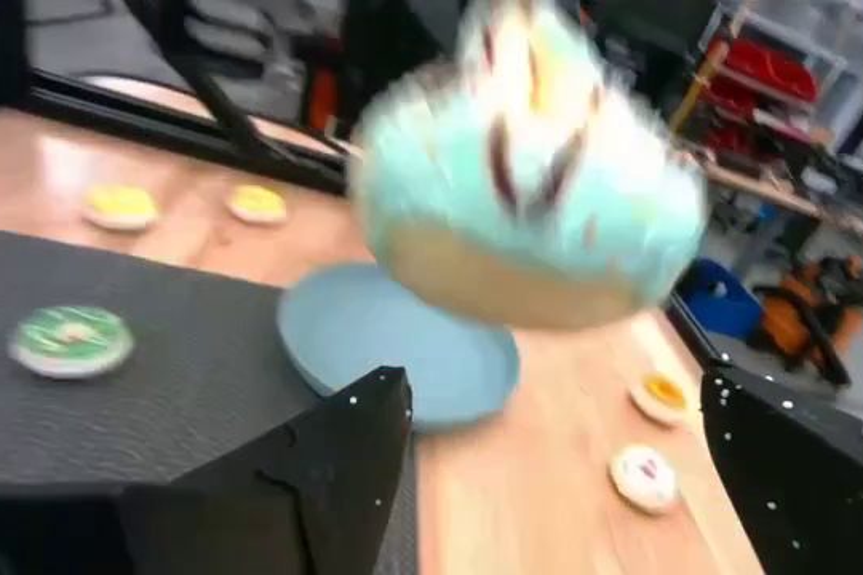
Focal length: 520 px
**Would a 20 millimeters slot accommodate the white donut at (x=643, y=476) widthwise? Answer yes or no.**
No.

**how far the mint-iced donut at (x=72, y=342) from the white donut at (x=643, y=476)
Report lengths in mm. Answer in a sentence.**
The estimated distance from the white donut at (x=643, y=476) to the mint-iced donut at (x=72, y=342) is 353 millimeters.

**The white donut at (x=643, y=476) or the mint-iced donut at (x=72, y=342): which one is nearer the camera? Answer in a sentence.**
Measured from the camera, the closer of the white donut at (x=643, y=476) and the mint-iced donut at (x=72, y=342) is the mint-iced donut.

